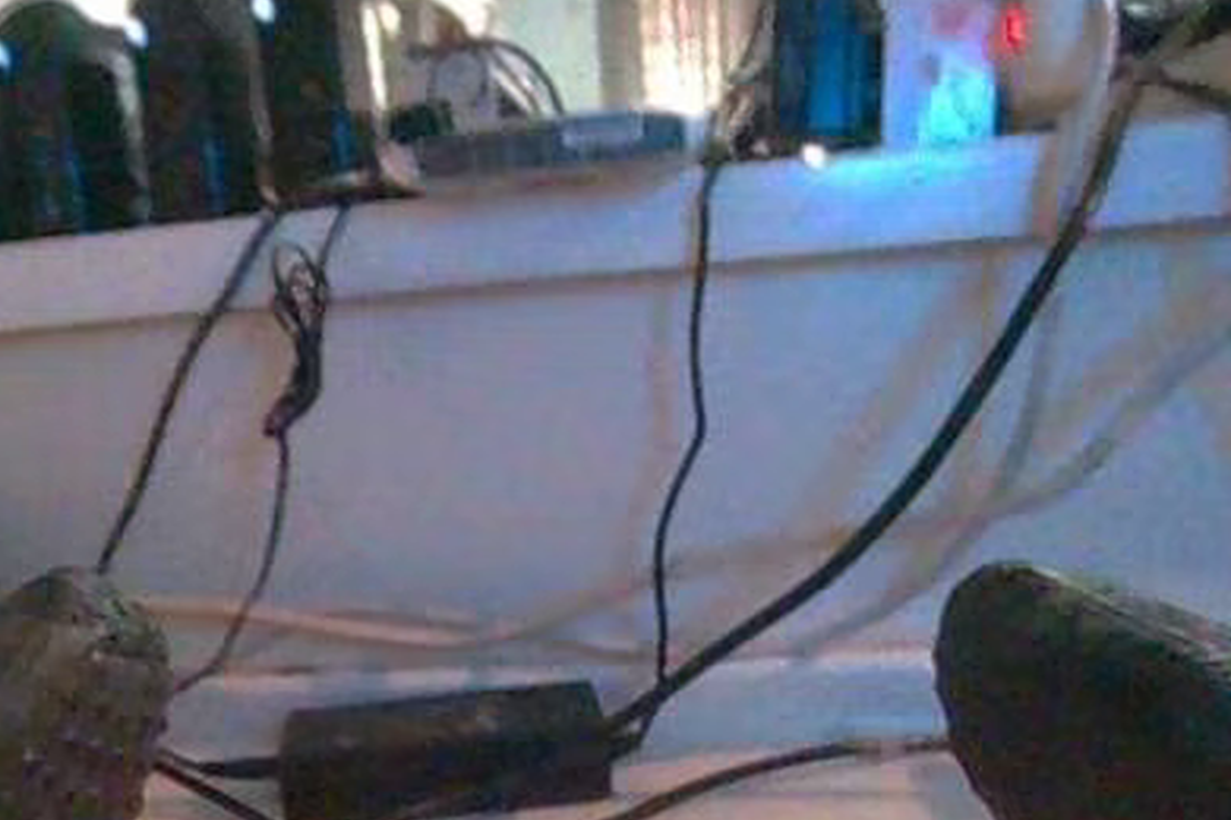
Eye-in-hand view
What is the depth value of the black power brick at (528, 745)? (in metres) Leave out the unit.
0.506

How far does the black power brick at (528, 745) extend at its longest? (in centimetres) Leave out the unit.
13.1

